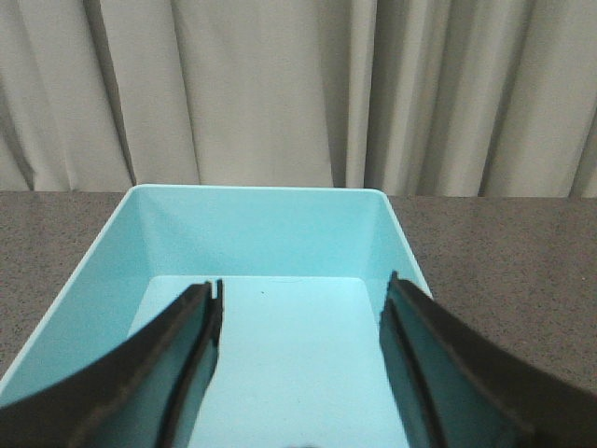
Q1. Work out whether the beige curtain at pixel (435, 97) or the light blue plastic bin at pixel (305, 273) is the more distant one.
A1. the beige curtain

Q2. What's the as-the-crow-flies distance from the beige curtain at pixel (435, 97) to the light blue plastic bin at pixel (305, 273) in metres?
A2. around 0.326 metres

